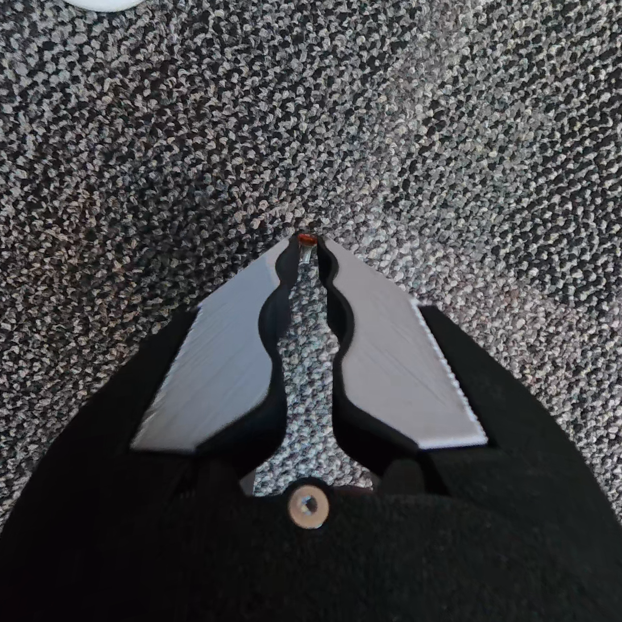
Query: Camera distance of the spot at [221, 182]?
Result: Approximately 17.7 cm
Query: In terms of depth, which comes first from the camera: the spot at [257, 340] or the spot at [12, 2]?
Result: The spot at [257, 340]
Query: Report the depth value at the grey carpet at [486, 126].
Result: Approximately 18.1 cm
